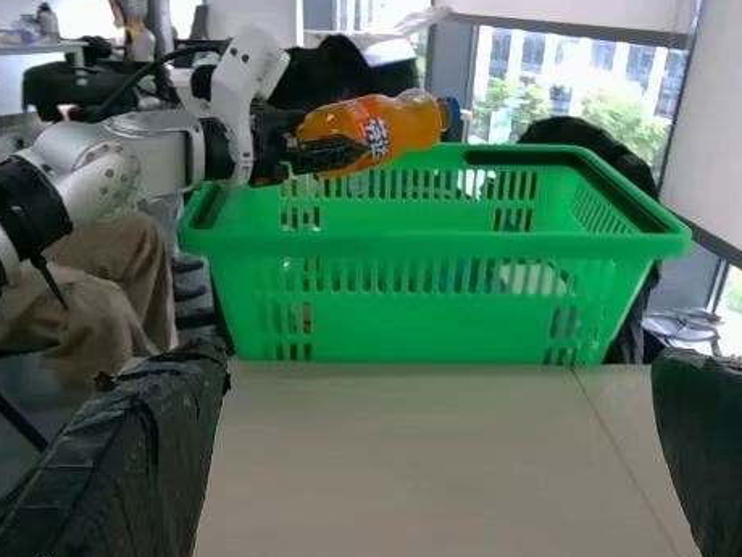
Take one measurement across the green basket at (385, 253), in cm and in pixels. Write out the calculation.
Physical size ~ 39.0 cm
Endpoints: (189, 251), (673, 256)
Size in pixels = sqrt((673 - 189)**2 + (256 - 251)**2) = 484 px
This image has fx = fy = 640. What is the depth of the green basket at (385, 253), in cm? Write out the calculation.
Distance = focal length * physical size / size in pixels = 640 * 39.0 / 484 = 51.6 cm
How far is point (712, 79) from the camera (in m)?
0.98
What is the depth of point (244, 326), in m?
0.54
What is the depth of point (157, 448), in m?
0.07
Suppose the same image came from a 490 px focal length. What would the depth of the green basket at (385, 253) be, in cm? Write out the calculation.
Distance = focal length * physical size / size in pixels = 490 * 39.0 / 484 = 39.5 cm
